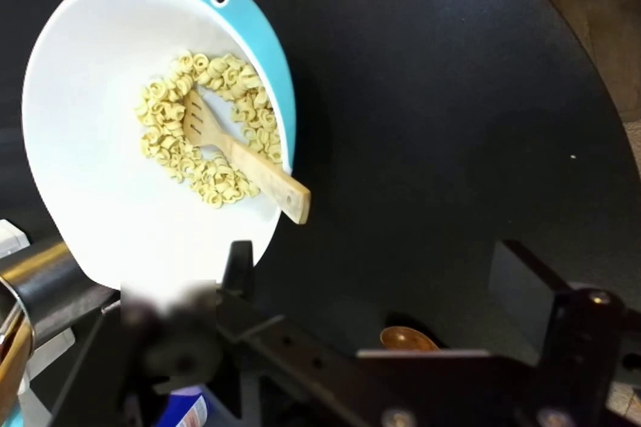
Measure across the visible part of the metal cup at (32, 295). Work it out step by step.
True size ~ 12.2 cm
Edge pixels: (6, 256), (57, 333)
Size in pixels = sqrt((57 - 6)**2 + (333 - 256)**2) = 92 px
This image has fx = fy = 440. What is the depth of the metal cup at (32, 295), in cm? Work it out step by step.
Distance = focal length * true size / size in pixels = 440 * 12.2 / 92 = 58.3 cm
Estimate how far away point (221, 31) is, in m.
0.453
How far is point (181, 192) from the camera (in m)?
0.563
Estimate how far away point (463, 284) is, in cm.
48.7
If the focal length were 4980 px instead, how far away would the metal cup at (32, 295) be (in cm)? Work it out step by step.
Distance = focal length * true size / size in pixels = 4980 * 12.2 / 92 = 660.4 cm
